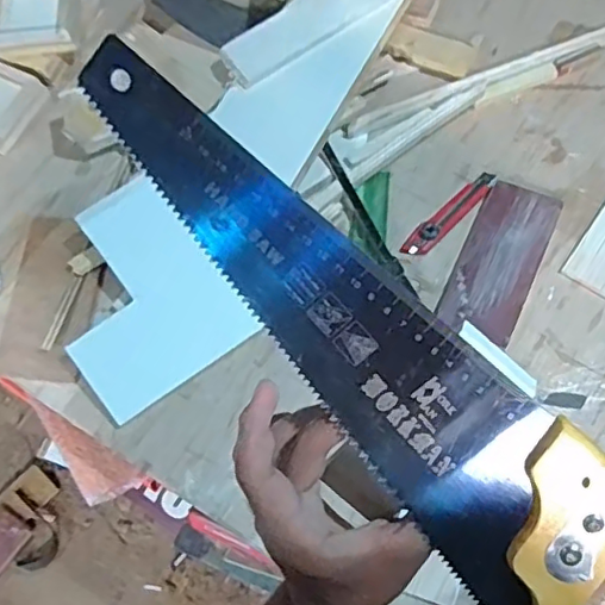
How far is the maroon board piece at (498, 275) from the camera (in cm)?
81.6
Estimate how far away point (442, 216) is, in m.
0.839
